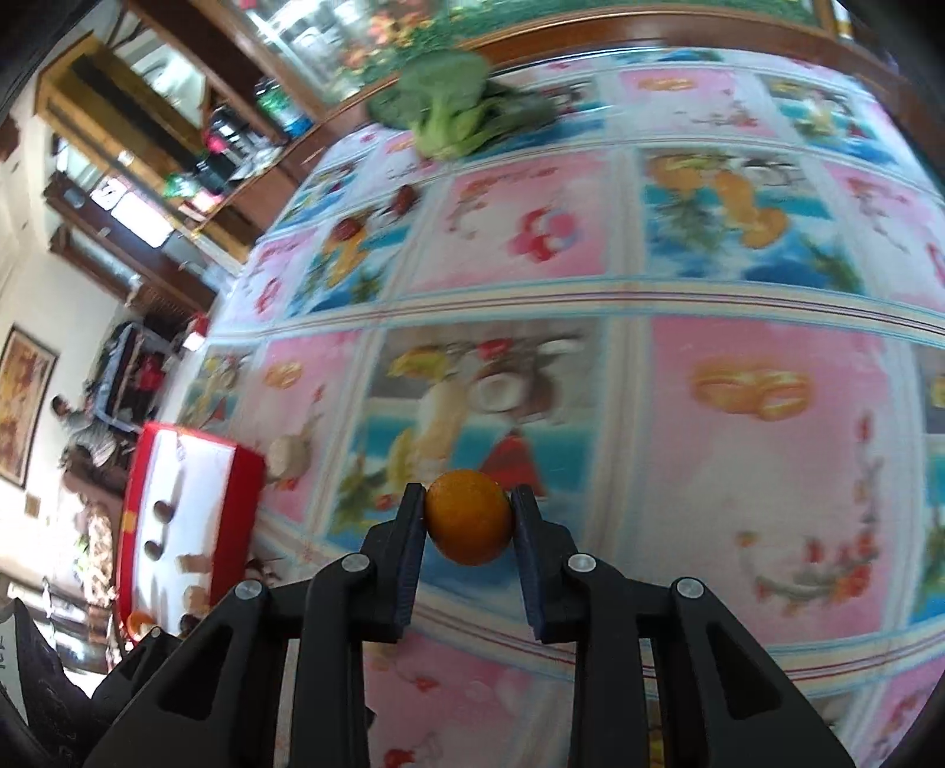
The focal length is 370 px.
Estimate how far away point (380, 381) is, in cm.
19.7
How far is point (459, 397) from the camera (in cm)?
16.8
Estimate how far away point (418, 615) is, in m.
0.13
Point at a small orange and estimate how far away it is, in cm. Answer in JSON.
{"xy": [467, 510], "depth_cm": 10.3}
